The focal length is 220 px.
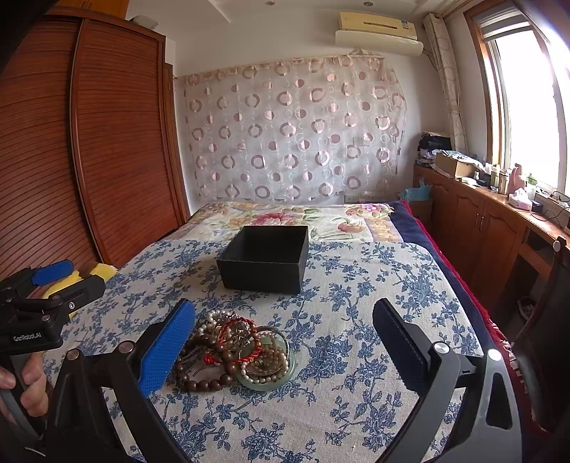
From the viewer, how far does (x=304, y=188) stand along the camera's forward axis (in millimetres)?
2196

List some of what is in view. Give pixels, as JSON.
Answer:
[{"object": "pale green bangle", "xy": [265, 367]}]

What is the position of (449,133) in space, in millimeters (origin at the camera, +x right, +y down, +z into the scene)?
(1696, -1099, 1565)

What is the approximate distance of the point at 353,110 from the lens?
175.2 cm

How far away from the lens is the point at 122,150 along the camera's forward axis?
845 mm

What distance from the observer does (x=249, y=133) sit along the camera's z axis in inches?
78.34

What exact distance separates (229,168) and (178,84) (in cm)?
120.5

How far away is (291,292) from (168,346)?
25.9 centimetres

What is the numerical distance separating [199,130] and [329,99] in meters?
1.368

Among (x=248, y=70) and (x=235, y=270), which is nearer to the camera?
(x=235, y=270)

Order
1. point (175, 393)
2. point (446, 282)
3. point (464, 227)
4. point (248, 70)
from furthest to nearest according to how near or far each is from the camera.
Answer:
point (248, 70), point (464, 227), point (446, 282), point (175, 393)

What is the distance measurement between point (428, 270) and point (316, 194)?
1950 mm

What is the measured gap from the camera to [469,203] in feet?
3.533

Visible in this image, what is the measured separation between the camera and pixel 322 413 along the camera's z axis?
16.1 cm

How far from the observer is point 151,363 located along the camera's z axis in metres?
0.062

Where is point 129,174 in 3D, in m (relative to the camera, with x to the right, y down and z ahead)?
(-0.828, -0.352, 0.927)

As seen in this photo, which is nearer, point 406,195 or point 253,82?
point 406,195

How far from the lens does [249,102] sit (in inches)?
72.63
